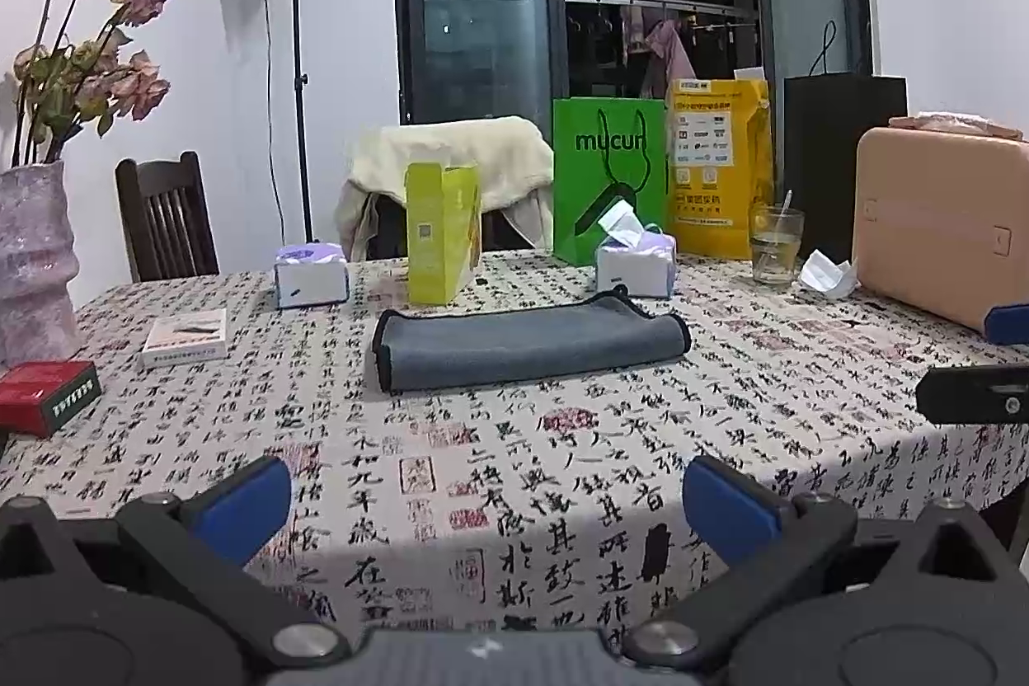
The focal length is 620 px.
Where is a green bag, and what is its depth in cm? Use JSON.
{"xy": [608, 145], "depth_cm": 94.0}
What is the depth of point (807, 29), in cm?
247.9
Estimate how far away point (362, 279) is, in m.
0.944
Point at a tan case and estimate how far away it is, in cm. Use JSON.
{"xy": [960, 223], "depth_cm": 56.7}
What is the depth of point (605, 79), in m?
3.372
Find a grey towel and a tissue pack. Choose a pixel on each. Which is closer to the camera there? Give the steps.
Grey towel: at (603, 331), depth ~ 59.2 cm
Tissue pack: at (310, 271), depth ~ 79.3 cm
Depths: 59.2 < 79.3
Closer to the camera: grey towel
